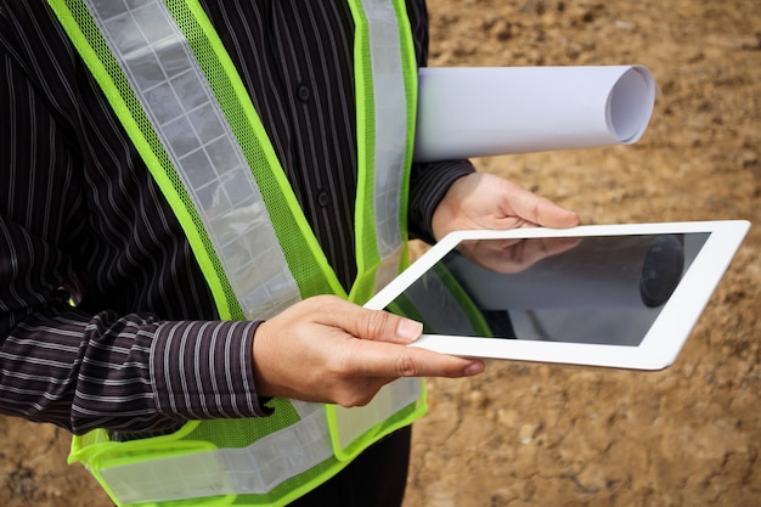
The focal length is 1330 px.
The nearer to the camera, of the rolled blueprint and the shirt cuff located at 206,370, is the shirt cuff.
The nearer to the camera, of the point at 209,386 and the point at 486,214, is the point at 209,386.
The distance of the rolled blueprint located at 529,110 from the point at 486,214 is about 8.0 cm.
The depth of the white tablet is 85.1 cm.
